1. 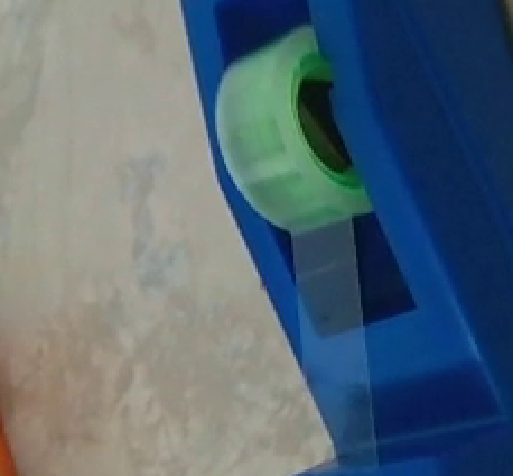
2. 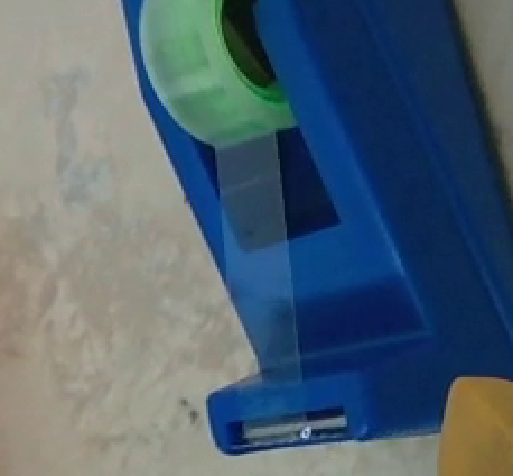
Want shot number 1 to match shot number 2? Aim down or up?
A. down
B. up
A.
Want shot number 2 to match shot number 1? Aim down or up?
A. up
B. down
A.
